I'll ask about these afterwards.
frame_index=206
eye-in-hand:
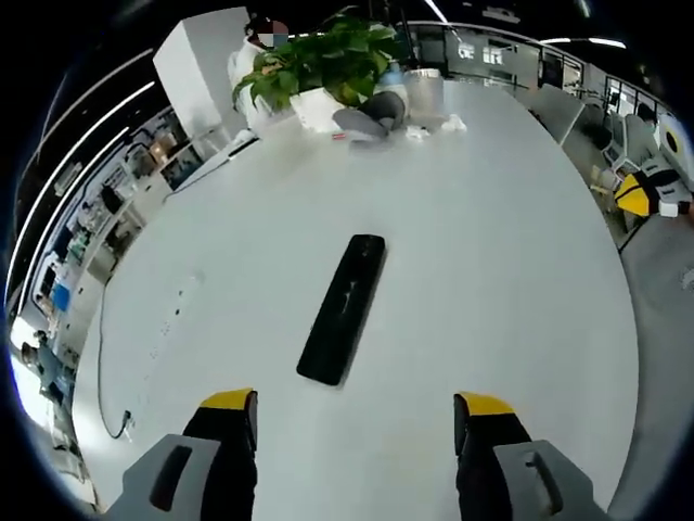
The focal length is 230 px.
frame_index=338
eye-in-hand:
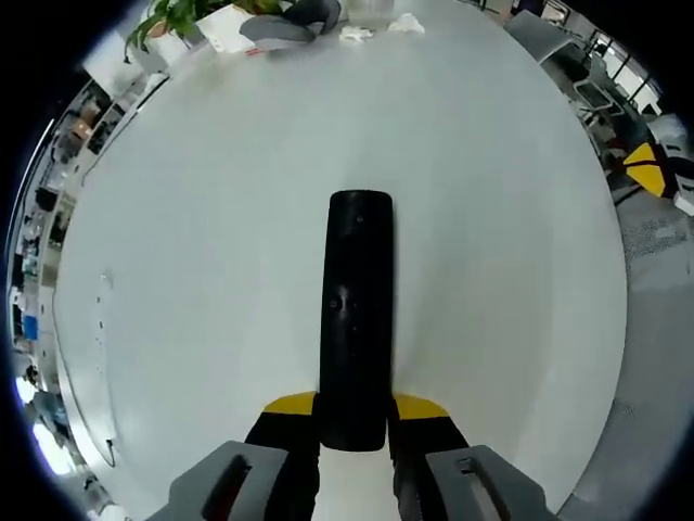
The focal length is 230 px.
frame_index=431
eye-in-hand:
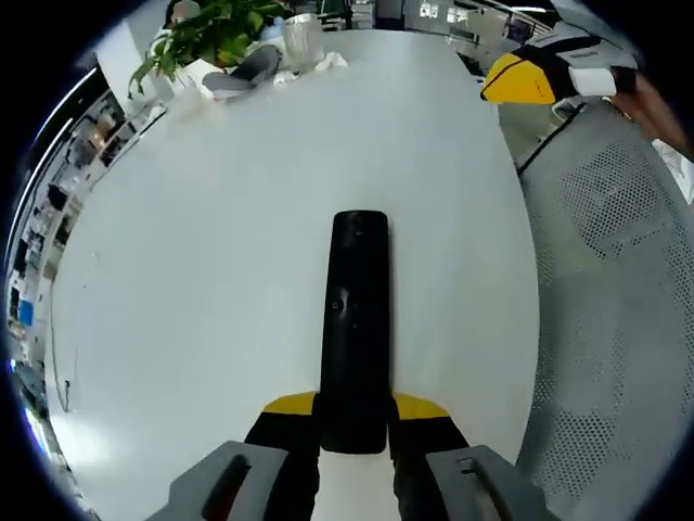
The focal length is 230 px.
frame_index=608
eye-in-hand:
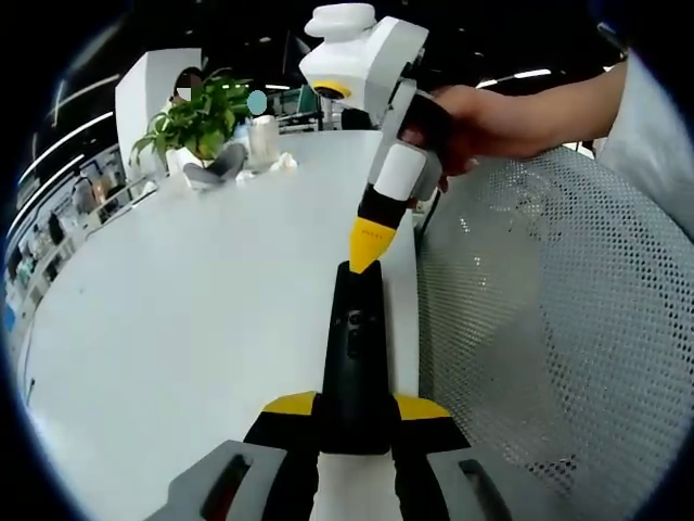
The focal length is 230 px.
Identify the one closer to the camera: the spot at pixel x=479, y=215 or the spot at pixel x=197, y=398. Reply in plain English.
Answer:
the spot at pixel x=197, y=398
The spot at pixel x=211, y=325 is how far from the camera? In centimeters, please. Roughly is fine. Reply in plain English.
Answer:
Around 16cm.
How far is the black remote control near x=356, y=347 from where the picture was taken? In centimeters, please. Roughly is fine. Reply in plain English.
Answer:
About 13cm.
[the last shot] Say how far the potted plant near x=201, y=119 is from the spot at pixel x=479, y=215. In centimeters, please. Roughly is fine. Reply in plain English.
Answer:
About 63cm apart.
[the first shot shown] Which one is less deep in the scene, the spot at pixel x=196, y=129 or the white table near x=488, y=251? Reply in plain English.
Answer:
The white table near x=488, y=251 sits closer.
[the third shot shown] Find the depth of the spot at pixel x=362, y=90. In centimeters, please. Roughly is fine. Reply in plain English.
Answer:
Close to 25cm.
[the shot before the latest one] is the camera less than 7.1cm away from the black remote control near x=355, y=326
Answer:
Nope
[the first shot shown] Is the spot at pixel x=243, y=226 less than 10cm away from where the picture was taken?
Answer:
Nope
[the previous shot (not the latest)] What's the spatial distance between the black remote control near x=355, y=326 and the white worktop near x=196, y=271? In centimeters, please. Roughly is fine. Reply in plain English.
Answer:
I get 14cm.
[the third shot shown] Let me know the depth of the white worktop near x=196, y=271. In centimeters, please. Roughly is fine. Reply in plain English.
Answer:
About 16cm.
